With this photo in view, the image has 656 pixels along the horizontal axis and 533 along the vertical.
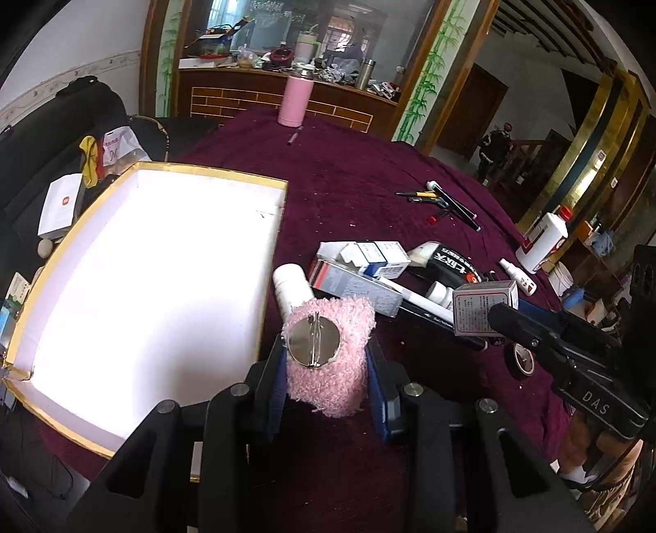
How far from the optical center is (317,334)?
0.107 meters

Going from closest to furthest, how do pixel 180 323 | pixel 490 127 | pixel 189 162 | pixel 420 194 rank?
pixel 180 323, pixel 189 162, pixel 420 194, pixel 490 127

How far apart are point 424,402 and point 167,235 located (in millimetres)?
285

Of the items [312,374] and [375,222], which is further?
[375,222]

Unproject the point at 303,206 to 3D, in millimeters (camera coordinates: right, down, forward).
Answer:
(-34, -101, 357)

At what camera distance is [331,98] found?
3.352 ft

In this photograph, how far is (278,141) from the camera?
0.493 meters

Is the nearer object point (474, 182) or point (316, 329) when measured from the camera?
point (316, 329)

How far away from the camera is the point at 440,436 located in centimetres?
5.5

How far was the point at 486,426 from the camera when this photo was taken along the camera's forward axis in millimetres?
54

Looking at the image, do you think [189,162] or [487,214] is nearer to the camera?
[189,162]

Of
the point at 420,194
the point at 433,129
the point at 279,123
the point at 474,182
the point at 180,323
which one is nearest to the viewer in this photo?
the point at 180,323

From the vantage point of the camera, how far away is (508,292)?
0.134 meters

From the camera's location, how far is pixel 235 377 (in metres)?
0.177

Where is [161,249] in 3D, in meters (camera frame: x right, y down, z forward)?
(-0.178, -0.029, 0.229)

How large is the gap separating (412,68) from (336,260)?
4.297 ft

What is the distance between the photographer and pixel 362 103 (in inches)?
41.67

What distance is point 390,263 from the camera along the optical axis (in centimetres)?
27.7

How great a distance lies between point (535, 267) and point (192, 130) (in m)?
1.412

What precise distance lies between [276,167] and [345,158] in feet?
0.622

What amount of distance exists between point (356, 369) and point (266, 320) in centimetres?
13.7

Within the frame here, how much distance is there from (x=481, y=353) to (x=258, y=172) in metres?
0.433

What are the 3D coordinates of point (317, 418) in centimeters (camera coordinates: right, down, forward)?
(-0.7, 11.2, 17.6)
